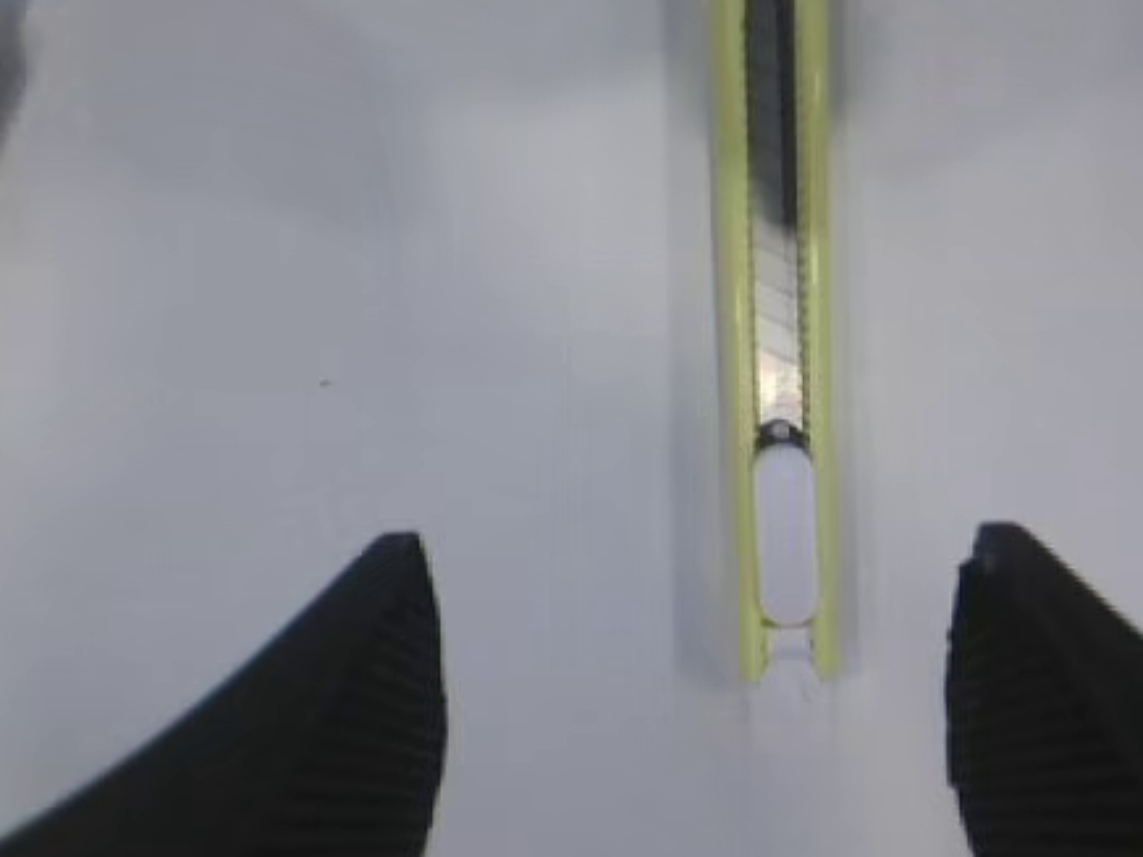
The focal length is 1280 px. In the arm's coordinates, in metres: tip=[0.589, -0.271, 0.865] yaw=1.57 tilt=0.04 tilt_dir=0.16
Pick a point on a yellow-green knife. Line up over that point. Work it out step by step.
Yellow-green knife: at (772, 268)
Going straight down, the gripper lands at: (675, 258)
Gap right in the picture ≈ 0.013 m
Gap up in the picture ≈ 0.002 m
Picture right, in the arm's axes = (cos(yaw), sin(yaw)) = (cos(1.57), sin(1.57)) = (0.001, 1.000)
Picture up, in the arm's axes = (-sin(yaw), cos(yaw)) = (-1.000, 0.001)
Move = gap right × picture right + gap up × picture up = 0.013 × (0.001, 1.000) + 0.002 × (-1.000, 0.001) = (-0.002, 0.013) m
Target = tip + move = (0.589, -0.271) + (-0.002, 0.013) = (0.587, -0.258) m
Distance to move = √((-0.002)² + 0.013²) = 0.013 m
Already lined up (within 0.02 m)? 0.013 < 0.02, so yes
